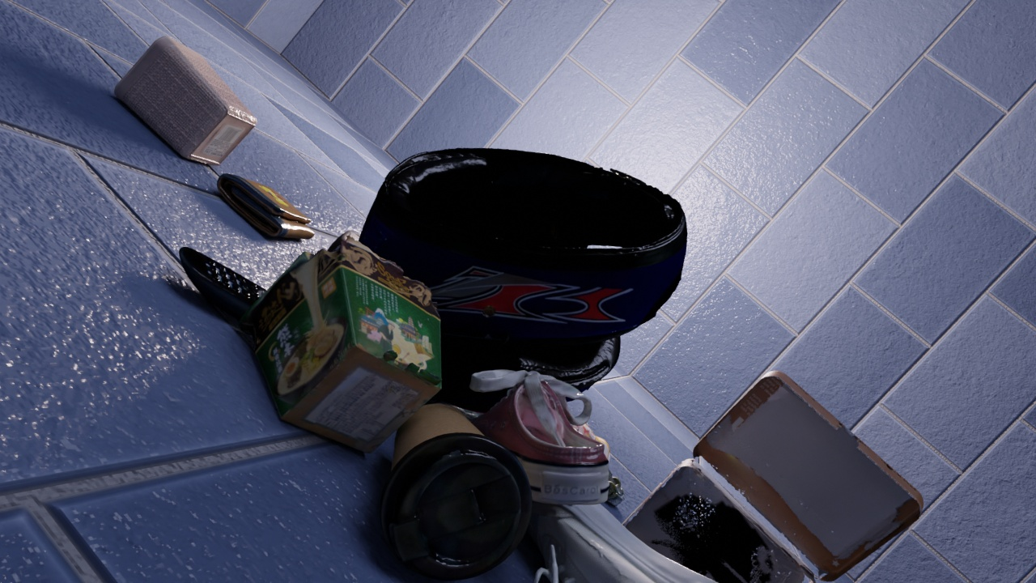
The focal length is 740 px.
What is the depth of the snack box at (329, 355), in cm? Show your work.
Edge pixels: (281, 420), (420, 282)
Physical span parallel to the image plane ≈ 14.0 cm
Span in the image = √((420 − 281)² + (420 − 282)²) = 196 px
Depth = focal length × physical span / span in the image = 740 × 14.0 / 196 = 52.9 cm
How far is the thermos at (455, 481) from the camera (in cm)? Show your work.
Edge pixels: (455, 407), (455, 580)
Physical span parallel to the image plane ≈ 11.5 cm
Span in the image = 580 − 407 = 173 px
Depth = focal length × physical span / span in the image = 740 × 11.5 / 173 = 49.2 cm
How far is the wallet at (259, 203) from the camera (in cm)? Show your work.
Edge pixels: (222, 173), (304, 239)
Physical span parallel to the image plane ≈ 12.0 cm
Span in the image = √((304 − 222)² + (239 − 173)²) = 105 px
Depth = focal length × physical span / span in the image = 740 × 12.0 / 105 = 84.6 cm
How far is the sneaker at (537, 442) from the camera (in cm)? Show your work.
Edge pixels: (472, 375), (607, 499)
Physical span parallel to the image plane ≈ 14.8 cm
Span in the image = √((607 − 472)² + (499 − 375)²) = 183 px
Depth = focal length × physical span / span in the image = 740 × 14.8 / 183 = 59.8 cm
